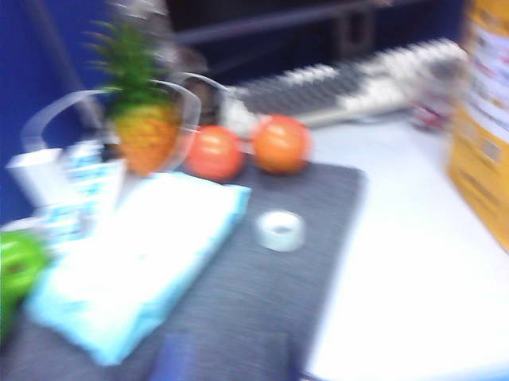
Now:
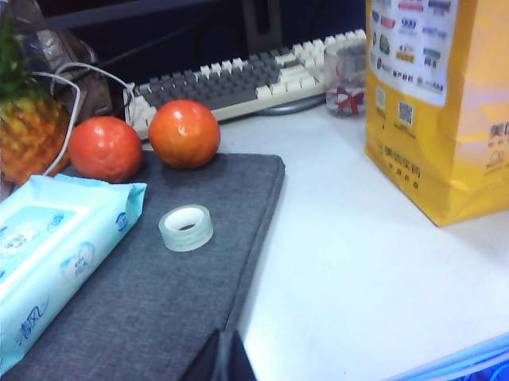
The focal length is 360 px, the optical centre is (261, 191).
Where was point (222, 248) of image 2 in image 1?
[311, 252]
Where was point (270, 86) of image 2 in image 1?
[359, 98]
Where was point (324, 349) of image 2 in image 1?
[394, 350]
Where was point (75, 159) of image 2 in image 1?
[193, 162]
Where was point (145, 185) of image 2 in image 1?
[249, 190]
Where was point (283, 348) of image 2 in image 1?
[359, 343]
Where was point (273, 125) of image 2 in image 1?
[358, 136]
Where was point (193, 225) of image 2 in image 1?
[288, 229]
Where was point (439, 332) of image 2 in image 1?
[496, 352]
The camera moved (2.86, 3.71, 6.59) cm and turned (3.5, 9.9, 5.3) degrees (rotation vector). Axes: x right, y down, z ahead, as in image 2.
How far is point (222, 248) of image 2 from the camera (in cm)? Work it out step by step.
Match in image 1: (311, 252)
Lens distortion: small
Corrected for the turn = (311, 252) rotated by (-3.5, -9.9, -5.3) degrees = (255, 272)
Shift in x = 255 − 222 = 33 px
Pixels from centre = 255 − 261 = -6 px
Depth = (focal length × move right − pixels from centre × move ahead) / shift = (360 × 2.86 − (-6) × 6.59) / 33 = (1029.6 − (-39.54)) / 33 = 1069.14 / 33 = 32.4 cm
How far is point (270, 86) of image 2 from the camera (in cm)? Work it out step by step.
Match in image 1: (359, 98)
Lens distortion: small
Corrected for the turn = (359, 98) rotated by (-3.5, -9.9, -5.3) degrees = (286, 118)
Shift in y = 118 − 86 = 32 px
Pixels from centre = 118 − 191 = -73 px
Depth = (focal length × move down − pixels from centre × move ahead) / shift = (360 × 3.71 − (-73) × 6.59) / 32 = (1335.6 − (-481.07)) / 32 = 1816.67 / 32 = 56.8 cm
